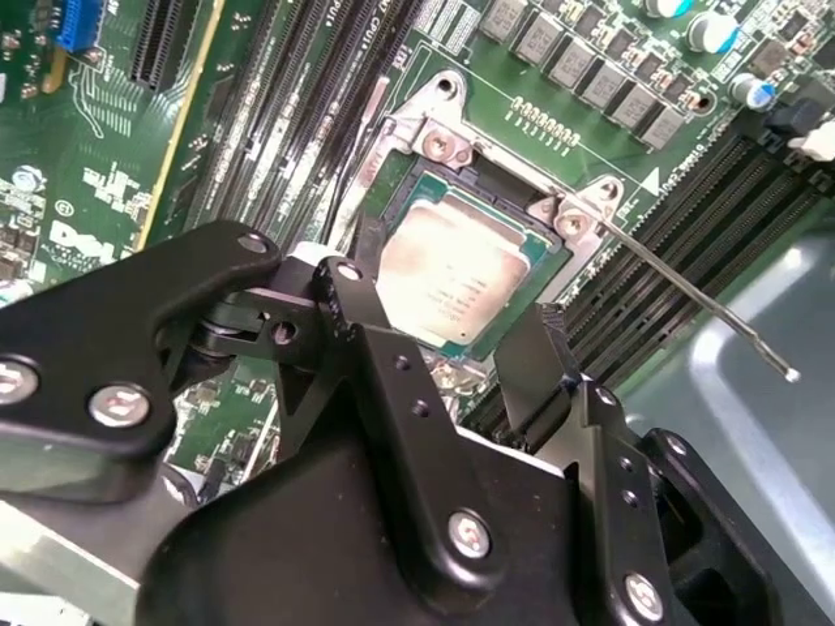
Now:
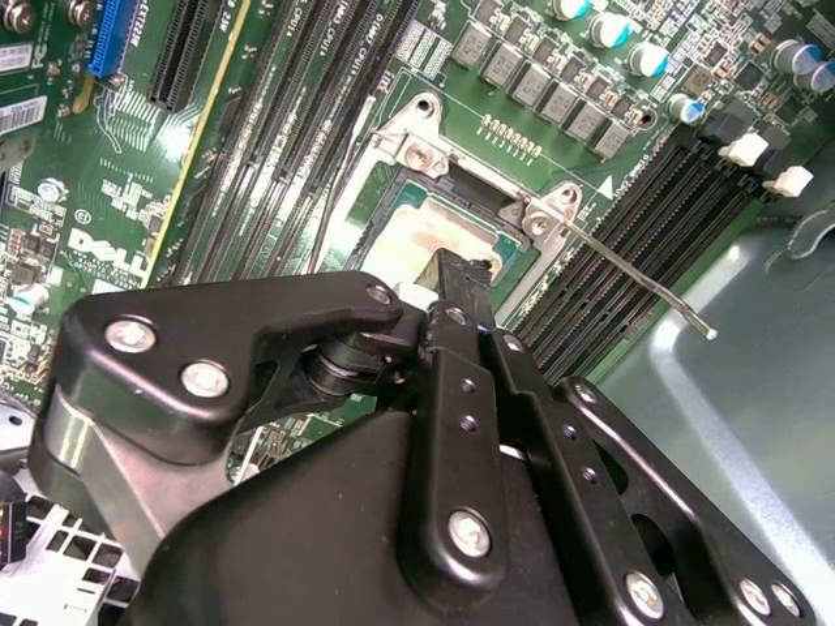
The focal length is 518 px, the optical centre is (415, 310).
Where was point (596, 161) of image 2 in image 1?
[642, 151]
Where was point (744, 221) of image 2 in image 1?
[809, 221]
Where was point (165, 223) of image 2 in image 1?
[149, 219]
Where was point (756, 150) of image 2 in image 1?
[833, 143]
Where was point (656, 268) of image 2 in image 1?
[703, 272]
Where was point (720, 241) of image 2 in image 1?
[779, 244]
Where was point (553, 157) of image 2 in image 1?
[593, 146]
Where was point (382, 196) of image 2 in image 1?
[396, 189]
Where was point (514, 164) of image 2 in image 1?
[547, 155]
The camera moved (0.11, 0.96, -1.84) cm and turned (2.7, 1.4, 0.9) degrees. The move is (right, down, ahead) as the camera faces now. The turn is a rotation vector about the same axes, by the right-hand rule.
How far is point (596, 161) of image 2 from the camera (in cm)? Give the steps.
Match in image 1: (642, 151)
Lens distortion: small
With the camera's turn undone = (642, 151) rotated by (-2.7, -1.4, -0.9) degrees = (622, 175)
Parallax in x = 622 - 596 = 26 px
Pixels from centre = 622 - 415 = 207 px
Depth = (focal length · move right - pixels from centre · move ahead) / parallax = (518 · 0.11 - 207 · (-1.84)) / 26 = (56.98 - (-380.88)) / 26 = 437.86 / 26 = 16.8 cm
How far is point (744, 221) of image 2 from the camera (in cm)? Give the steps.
Match in image 1: (809, 221)
Lens distortion: small
With the camera's turn undone = (809, 221) rotated by (-2.7, -1.4, -0.9) degrees = (785, 241)
Parallax in x = 785 - 744 = 41 px
Pixels from centre = 785 - 415 = 370 px
Depth = (focal length · move right - pixels from centre · move ahead) / parallax = (518 · 0.11 - 370 · (-1.84)) / 41 = (56.98 - (-680.8)) / 41 = 737.78 / 41 = 18.0 cm
